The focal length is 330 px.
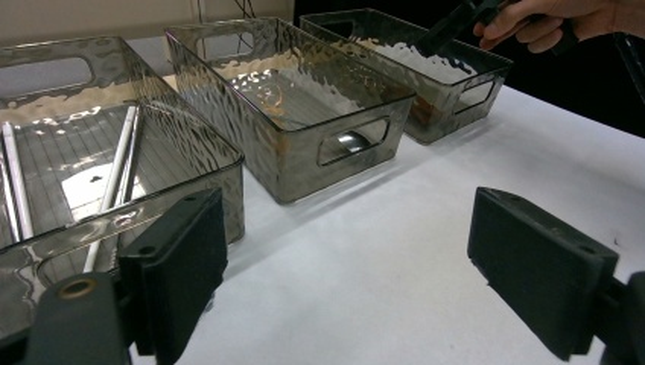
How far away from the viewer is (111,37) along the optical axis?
0.343 m

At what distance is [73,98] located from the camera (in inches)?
13.95

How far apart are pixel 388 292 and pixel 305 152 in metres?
0.122

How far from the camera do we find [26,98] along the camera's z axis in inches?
12.98

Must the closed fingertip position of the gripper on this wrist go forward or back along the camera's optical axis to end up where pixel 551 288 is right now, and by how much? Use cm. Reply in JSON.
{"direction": "back", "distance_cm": 4.3}

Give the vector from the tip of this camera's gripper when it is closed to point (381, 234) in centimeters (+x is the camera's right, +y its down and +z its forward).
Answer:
(4.0, 3.6, 16.3)

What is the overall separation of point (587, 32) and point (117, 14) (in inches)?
49.78

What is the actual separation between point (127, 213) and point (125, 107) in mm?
260

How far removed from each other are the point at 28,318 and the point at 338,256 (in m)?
0.187

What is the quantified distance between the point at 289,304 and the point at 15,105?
0.341 metres

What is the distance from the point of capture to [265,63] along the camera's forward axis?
1.608 ft

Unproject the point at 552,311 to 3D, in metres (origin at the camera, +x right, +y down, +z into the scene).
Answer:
(0.050, 0.028, 0.071)

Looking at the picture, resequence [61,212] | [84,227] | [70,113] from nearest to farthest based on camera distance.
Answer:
[84,227] < [61,212] < [70,113]

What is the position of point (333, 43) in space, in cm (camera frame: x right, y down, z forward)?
(1.5, -18.5, 43.7)

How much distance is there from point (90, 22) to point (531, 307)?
135.4cm

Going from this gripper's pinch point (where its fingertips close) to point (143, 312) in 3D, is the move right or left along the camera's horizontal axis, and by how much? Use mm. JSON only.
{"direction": "left", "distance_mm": 44}

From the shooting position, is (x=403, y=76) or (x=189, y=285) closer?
(x=189, y=285)

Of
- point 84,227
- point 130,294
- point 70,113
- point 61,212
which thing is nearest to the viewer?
point 130,294

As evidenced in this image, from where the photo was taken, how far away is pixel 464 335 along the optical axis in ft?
0.710

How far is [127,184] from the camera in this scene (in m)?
0.285

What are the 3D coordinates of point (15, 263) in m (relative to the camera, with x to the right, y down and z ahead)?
(-0.142, 0.038, 0.152)

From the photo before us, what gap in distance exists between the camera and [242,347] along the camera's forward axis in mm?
196

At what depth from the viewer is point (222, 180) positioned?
0.675 feet

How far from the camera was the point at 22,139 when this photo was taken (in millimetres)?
319

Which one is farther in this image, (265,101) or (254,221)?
(265,101)

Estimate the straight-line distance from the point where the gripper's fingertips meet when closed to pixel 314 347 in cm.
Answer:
12.9

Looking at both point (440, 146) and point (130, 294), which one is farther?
point (440, 146)
